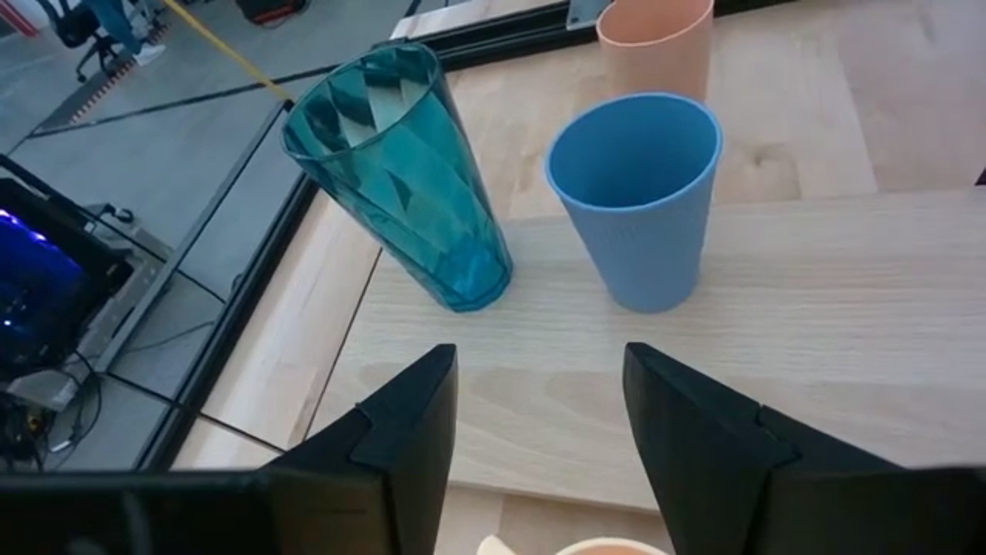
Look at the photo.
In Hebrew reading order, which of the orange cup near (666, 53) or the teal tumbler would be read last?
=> the teal tumbler
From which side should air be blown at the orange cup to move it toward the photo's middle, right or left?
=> right
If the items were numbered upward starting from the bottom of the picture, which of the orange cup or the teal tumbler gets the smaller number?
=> the teal tumbler
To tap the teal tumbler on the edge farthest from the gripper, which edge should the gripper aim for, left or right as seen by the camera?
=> left
